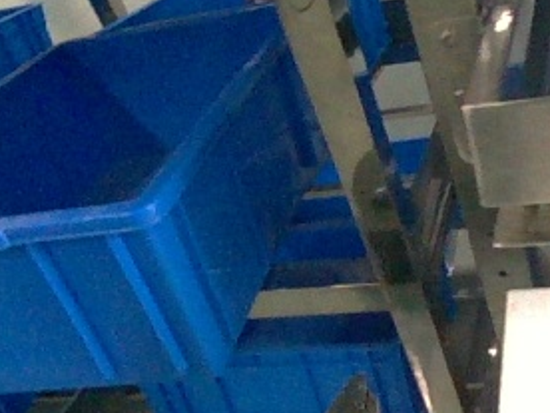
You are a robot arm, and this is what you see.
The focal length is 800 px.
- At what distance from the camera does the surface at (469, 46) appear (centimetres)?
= 55.1
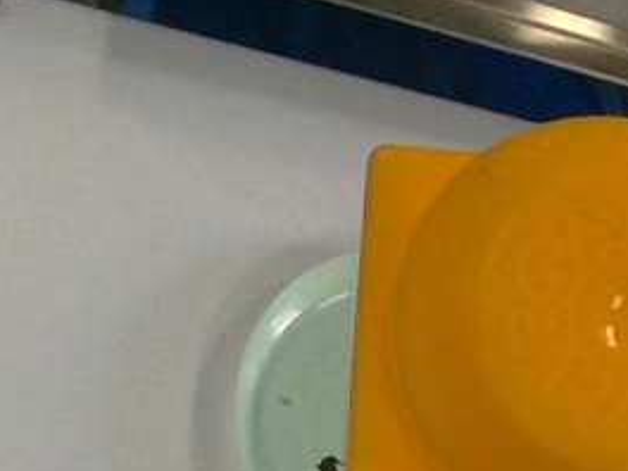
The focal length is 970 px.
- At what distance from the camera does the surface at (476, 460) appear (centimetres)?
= 6.2
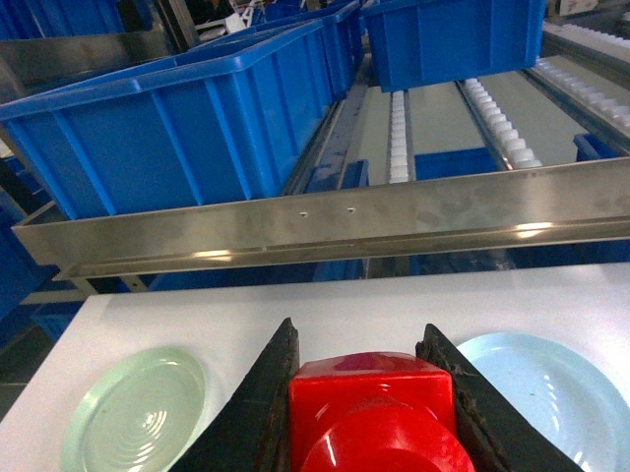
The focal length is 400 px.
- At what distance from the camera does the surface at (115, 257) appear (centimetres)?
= 55.3
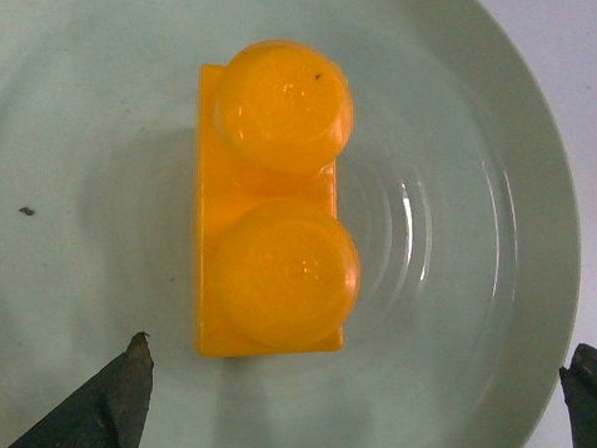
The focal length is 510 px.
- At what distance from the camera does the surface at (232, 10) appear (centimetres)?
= 15.3
